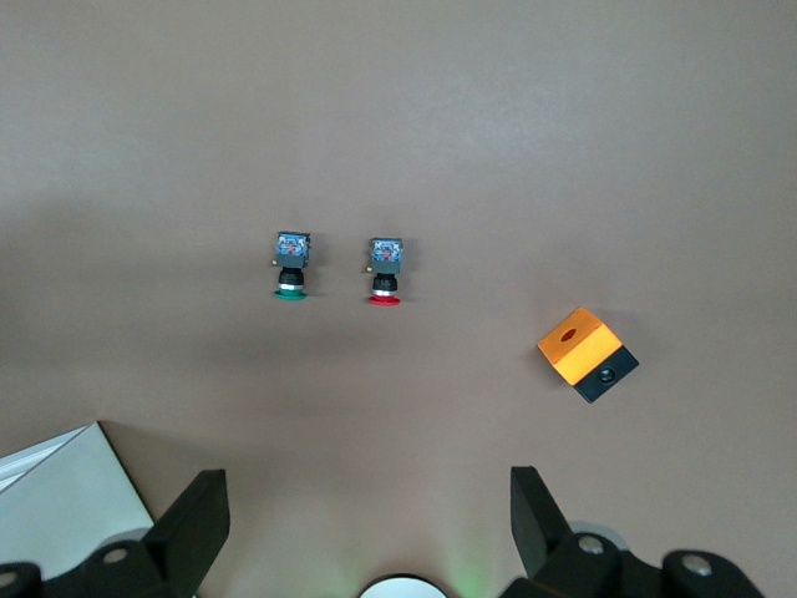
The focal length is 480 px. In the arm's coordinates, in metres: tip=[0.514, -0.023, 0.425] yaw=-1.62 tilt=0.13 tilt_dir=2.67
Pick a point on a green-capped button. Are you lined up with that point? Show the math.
Green-capped button: pixel (290, 265)
Going straight down, the gripper lands at: (407, 268)
Error right in the picture: about -0.134 m
Error up in the picture: about 0.008 m
Picture right, in the arm's axes = (cos(yaw), sin(yaw)) = (cos(-1.62), sin(-1.62)) = (-0.049, -0.999)
Picture up, in the arm's axes = (-sin(yaw), cos(yaw)) = (0.999, -0.049)
Move = error right * picture right + error up * picture up = -0.134 * (-0.049, -0.999) + 0.008 * (0.999, -0.049) = (0.015, 0.133) m
New position = tip + move = (0.514, -0.023) + (0.015, 0.133) = (0.529, 0.110) m
Distance to move = sqrt(0.015^2 + 0.133^2) = 0.134 m
Lined up (within 0.02 m)? 0.134 >= 0.02, so no
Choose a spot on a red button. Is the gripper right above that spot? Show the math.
Red button: pixel (385, 273)
Going straight down, the gripper lands at: (407, 268)
Error right in the picture: about -0.025 m
Error up in the picture: about -0.002 m
Picture right, in the arm's axes = (cos(yaw), sin(yaw)) = (cos(-1.62), sin(-1.62)) = (-0.049, -0.999)
Picture up, in the arm's axes = (-sin(yaw), cos(yaw)) = (0.999, -0.049)
Move = error right * picture right + error up * picture up = -0.025 * (-0.049, -0.999) + (-0.002) * (0.999, -0.049) = (-0.001, 0.025) m
New position = tip + move = (0.514, -0.023) + (-0.001, 0.025) = (0.513, 0.002) m
Distance to move = sqrt((-0.001)^2 + 0.025^2) = 0.025 m
Lined up (within 0.02 m)? 0.025 >= 0.02, so no
